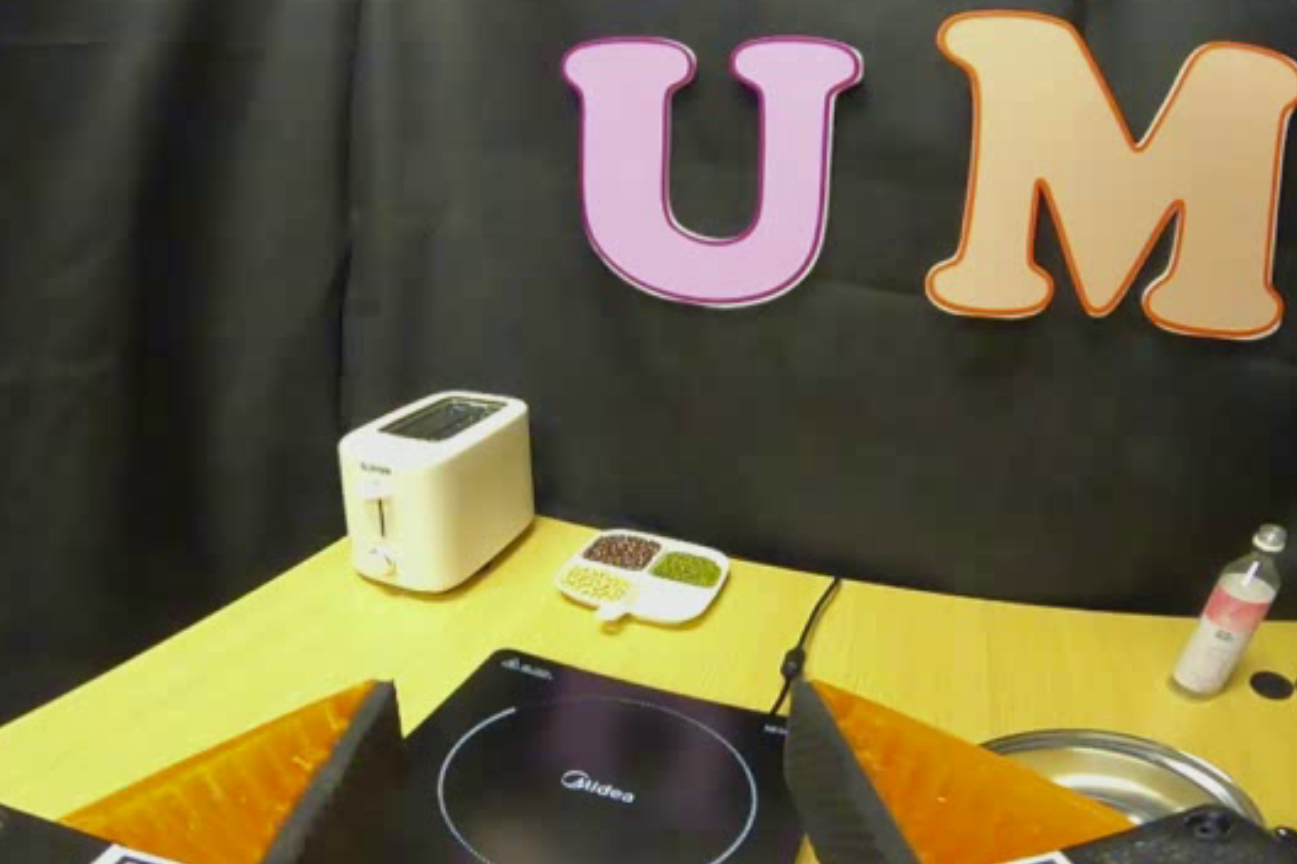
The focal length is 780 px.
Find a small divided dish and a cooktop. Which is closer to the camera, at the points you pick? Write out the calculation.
Small divided dish: pixel (643, 574), depth ≈ 75.2 cm
Cooktop: pixel (577, 830), depth ≈ 36.3 cm
Compare the depths: 36.3 < 75.2
Closer to the camera: cooktop
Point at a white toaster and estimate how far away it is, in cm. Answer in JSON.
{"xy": [434, 491], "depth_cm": 67.3}
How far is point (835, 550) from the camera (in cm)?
76.8
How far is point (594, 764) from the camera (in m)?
0.422
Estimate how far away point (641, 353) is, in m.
0.802
